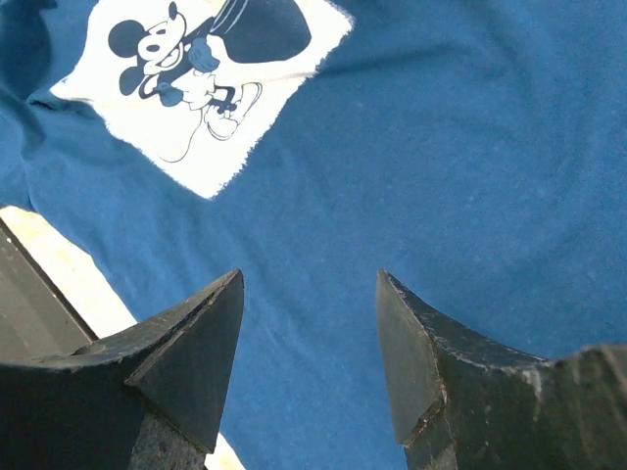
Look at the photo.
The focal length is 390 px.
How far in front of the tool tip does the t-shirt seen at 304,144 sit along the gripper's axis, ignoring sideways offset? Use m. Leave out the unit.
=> 0.123
